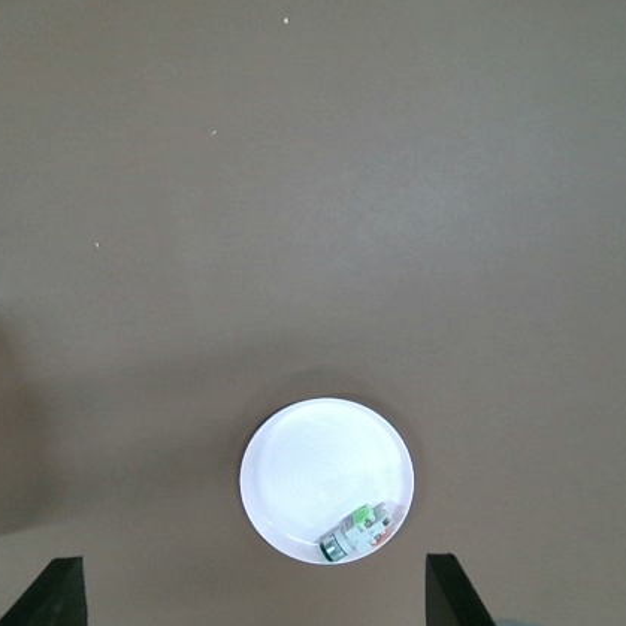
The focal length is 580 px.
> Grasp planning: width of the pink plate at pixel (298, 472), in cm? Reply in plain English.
The span of the pink plate at pixel (298, 472) from edge to edge is 18.7cm.
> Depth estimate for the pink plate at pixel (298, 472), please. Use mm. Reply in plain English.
In camera coordinates, the pink plate at pixel (298, 472) has a depth of 628mm.
